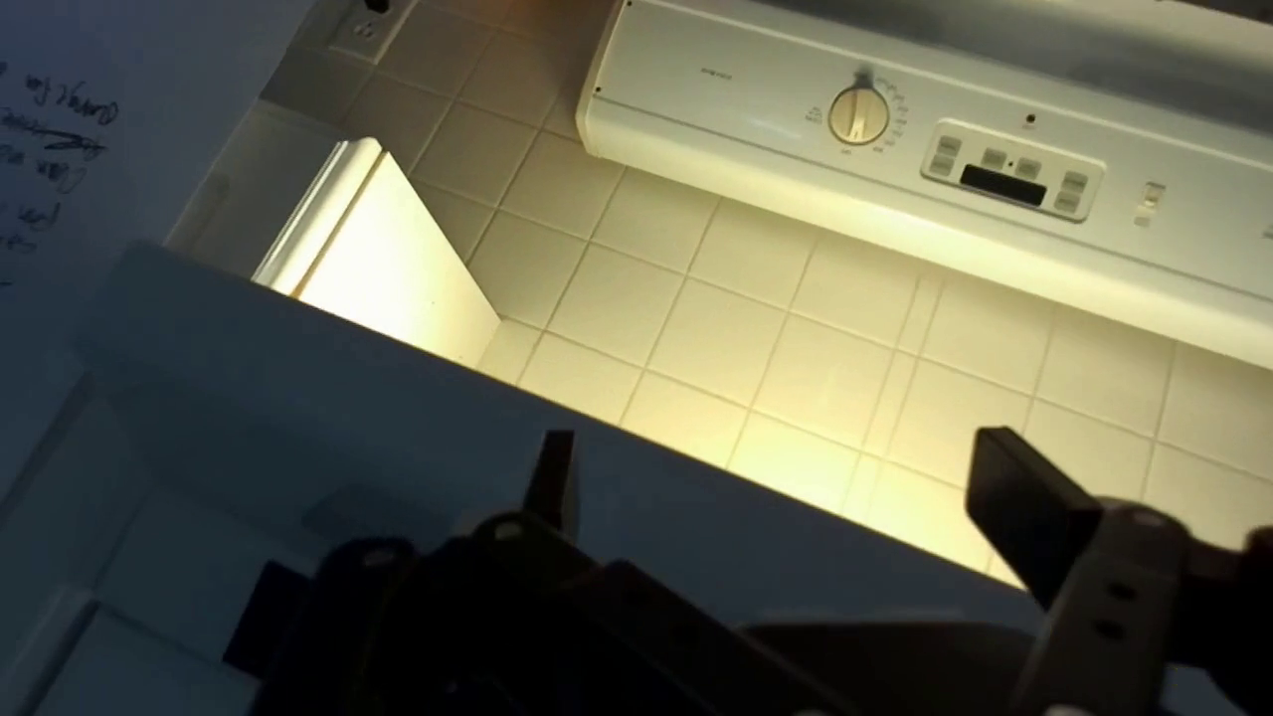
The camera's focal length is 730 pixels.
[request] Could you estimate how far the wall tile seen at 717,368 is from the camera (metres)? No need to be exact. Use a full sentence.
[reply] Along the camera's viewing axis, the wall tile seen at 717,368 is 0.77 m out.
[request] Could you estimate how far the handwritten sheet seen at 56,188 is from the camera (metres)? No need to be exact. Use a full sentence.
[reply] Along the camera's viewing axis, the handwritten sheet seen at 56,188 is 0.44 m out.
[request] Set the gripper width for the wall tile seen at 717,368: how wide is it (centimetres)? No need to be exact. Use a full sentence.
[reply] Edge to edge, the wall tile seen at 717,368 spans 12 cm.
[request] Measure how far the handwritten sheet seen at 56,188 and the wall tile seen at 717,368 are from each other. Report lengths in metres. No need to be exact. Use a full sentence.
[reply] The 3D distance between the handwritten sheet seen at 56,188 and the wall tile seen at 717,368 comes to 0.56 m.
